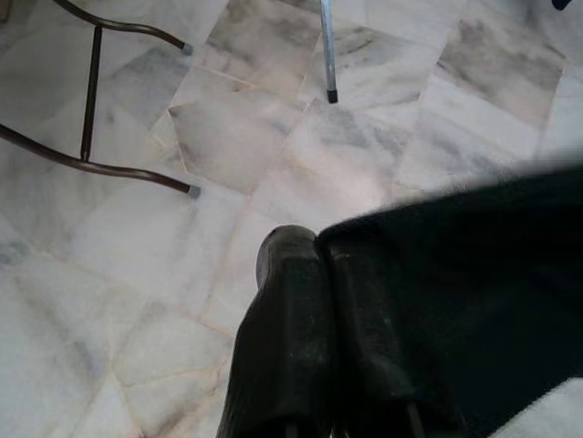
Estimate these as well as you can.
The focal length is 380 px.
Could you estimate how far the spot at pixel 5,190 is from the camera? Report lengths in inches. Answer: approx. 32 in
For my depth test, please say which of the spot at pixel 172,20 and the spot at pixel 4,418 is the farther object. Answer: the spot at pixel 172,20
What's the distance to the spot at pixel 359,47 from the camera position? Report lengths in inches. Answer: approx. 40 in
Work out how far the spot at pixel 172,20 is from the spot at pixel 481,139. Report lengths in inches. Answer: approx. 35 in
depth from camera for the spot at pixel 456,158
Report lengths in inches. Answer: approx. 34 in
